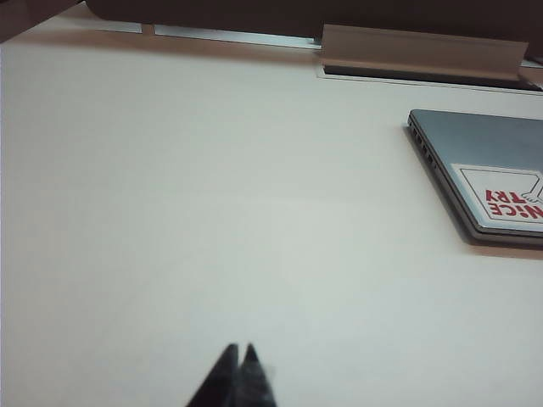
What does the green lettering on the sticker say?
The lettering on the sticker is red, not green, and it reads "NICE TRY".

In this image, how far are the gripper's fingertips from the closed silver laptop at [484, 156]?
38.6 cm.

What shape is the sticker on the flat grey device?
The sticker looks rectangular, though part of it is cut off by the edge of the photo.

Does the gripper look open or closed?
The gripper looks closed, with its two dark fingertips close together.

